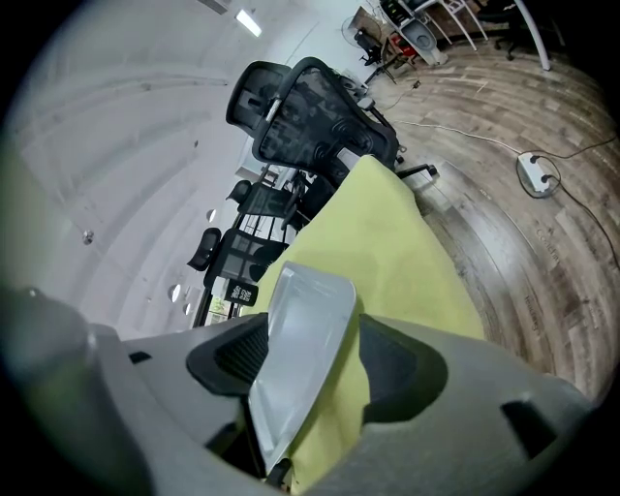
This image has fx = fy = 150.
Q: Point column 409, row 162 or point column 176, row 288: which one is nearer the camera?
A: point column 409, row 162
Q: Report the depth value at point column 389, row 217. Measure in mm. A rough figure will do. Number only.
A: 136
Q: At what distance from the camera does point column 414, row 139 appear (mm)? A rough figure will do. Number only.
A: 1021
Q: Let me check the distance from point column 176, row 288 to point column 389, row 217. Measure in mm. A rough figure will do. Number only.
A: 5271
